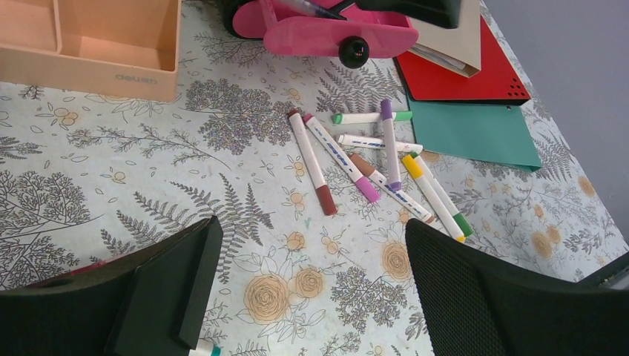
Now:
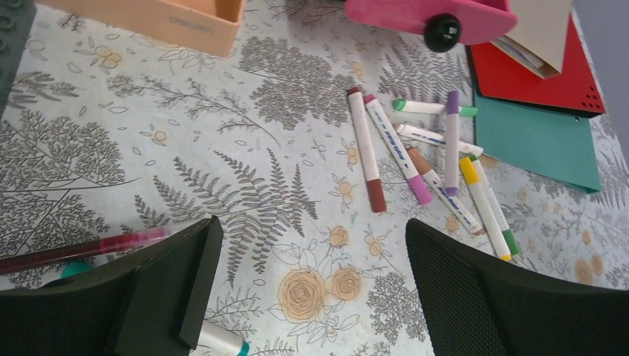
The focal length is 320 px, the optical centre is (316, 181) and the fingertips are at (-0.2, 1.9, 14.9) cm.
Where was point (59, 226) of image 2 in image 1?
[33, 265]
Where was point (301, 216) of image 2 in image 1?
[258, 227]
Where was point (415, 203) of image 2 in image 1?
[366, 202]
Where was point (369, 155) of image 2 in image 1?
[314, 166]
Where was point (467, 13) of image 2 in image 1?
[371, 33]
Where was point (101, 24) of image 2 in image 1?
[58, 90]
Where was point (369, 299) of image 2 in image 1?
[332, 294]
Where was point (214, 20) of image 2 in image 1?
[154, 72]
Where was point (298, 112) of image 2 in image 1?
[244, 138]
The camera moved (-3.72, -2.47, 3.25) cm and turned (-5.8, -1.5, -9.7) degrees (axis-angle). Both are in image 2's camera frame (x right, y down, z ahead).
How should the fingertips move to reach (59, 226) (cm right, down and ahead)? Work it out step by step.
In image 1: (33, 265)
Lens distortion: small
With the camera's turn undone = (33, 265) rotated by (5.8, 1.5, 9.7) degrees = (44, 184)
Disparity in y = 184 - 226 = -42 px
Pixels from centre = 184 - 181 = 3 px
Depth = (focal length * move down - pixels from centre * move ahead) / disparity = (320 * (-2.47) - 3 * 3.25) / (-42) = (-790.4 - 9.75) / (-42) = -800.15 / (-42) = 19.1 cm
Right of the camera = (x - centre x) * depth / focal length = (59 - 316) * 19.1 / 320 = -15.3 cm
Down from the camera = (y - centre y) * depth / focal length = (226 - 181) * 19.1 / 320 = 2.7 cm
Offset = (right, down, depth) - fingertips = (-15.3, 2.7, 19.1) - (-0.2, 1.9, 14.9) = (-15.1, 0.8, 4.2) cm
Between the fingers? no
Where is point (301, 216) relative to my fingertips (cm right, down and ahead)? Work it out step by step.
In image 1: (258, 227)
Lens distortion: small
With the camera's turn undone = (258, 227) rotated by (5.8, 1.5, 9.7) degrees = (263, 185)
Disparity in x = 263 - 301 = -38 px
Pixels from centre = 263 - 316 = -53 px
Depth = (focal length * move right - pixels from centre * move ahead) / disparity = (320 * (-3.72) - (-53) * 3.25) / (-38) = (-1190.4 - (-172.25)) / (-38) = -1018.15 / (-38) = 26.8 cm
Right of the camera = (x - centre x) * depth / focal length = (301 - 316) * 26.8 / 320 = -1.3 cm
Down from the camera = (y - centre y) * depth / focal length = (216 - 181) * 26.8 / 320 = 2.9 cm
Offset = (right, down, depth) - fingertips = (-1.3, 2.9, 26.8) - (-0.2, 1.9, 14.9) = (-1.1, 1.0, 11.9) cm
Between the fingers? no
